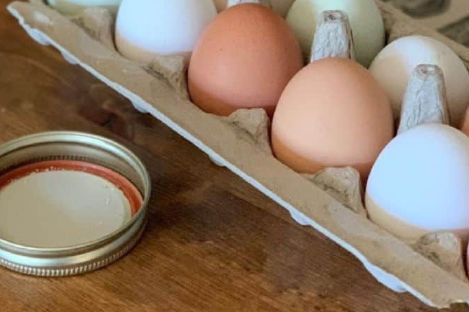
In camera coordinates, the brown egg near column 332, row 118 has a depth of 0.641 m.
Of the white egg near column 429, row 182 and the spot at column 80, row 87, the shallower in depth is the white egg near column 429, row 182.
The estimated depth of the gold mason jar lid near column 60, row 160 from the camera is 0.702 m.
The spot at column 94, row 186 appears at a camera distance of 0.689 m.
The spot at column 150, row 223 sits 0.681 m from the camera.
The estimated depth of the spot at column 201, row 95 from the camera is 0.682 m.
